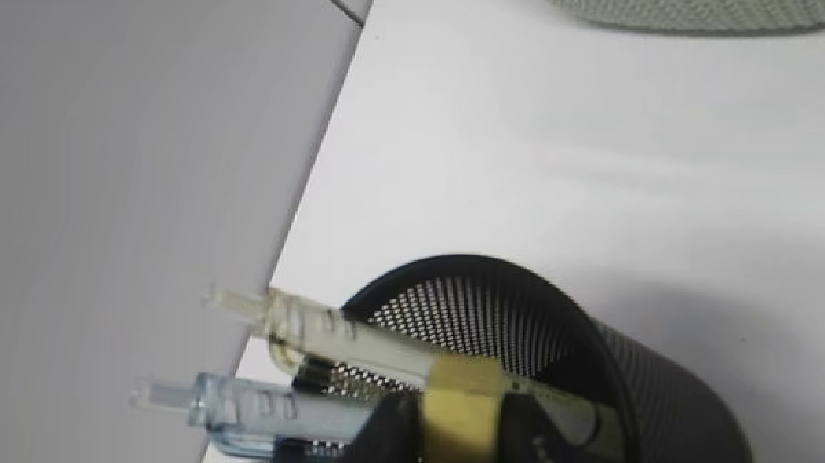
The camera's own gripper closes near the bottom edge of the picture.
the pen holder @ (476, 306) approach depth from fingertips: 3.5 centimetres.
